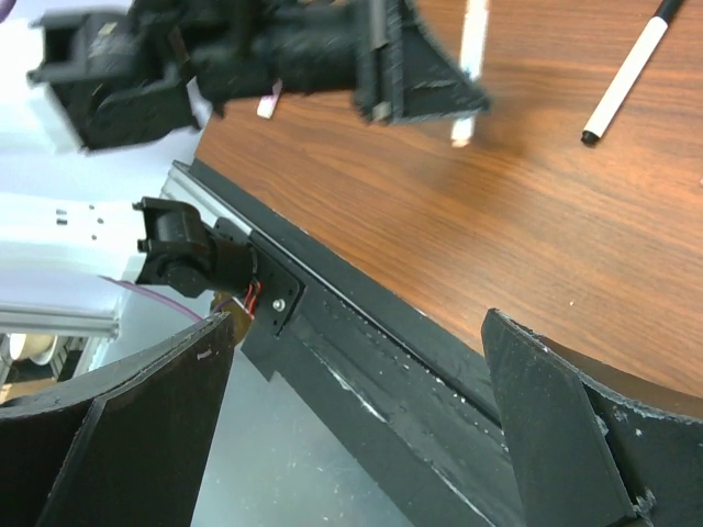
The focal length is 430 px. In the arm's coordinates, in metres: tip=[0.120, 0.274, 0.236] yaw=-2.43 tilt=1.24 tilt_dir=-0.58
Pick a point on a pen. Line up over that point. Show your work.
Pen: at (657, 24)
Where the gripper would land: (545, 357)
Error right in the picture ≈ 0.104 m
Error up in the picture ≈ 0.222 m
Picture right, in the arm's axes = (cos(yaw), sin(yaw)) = (cos(-2.43), sin(-2.43)) = (-0.757, -0.653)
Picture up, in the arm's axes = (-sin(yaw), cos(yaw)) = (0.653, -0.757)
Move = error right · picture right + error up · picture up = 0.104 · (-0.757, -0.653) + 0.222 · (0.653, -0.757) = (0.066, -0.236) m
Goal = tip + move = (0.120, 0.274) + (0.066, -0.236) = (0.186, 0.038) m
Length of the move = √(0.066² + (-0.236)²) = 0.245 m
Already lined up (within 0.02 m)? 0.245 ≥ 0.02, so no
